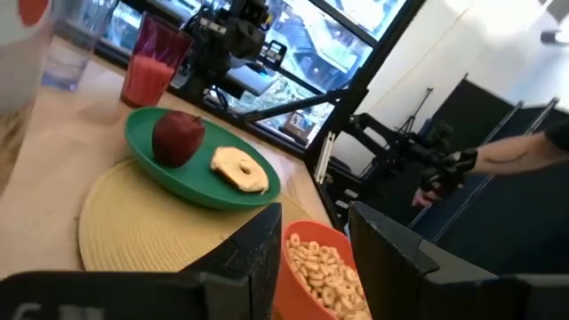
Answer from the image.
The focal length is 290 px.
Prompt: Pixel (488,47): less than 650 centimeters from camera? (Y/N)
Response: Y

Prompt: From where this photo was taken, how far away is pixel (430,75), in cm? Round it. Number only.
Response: 351

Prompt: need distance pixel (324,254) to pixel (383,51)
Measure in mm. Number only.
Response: 605

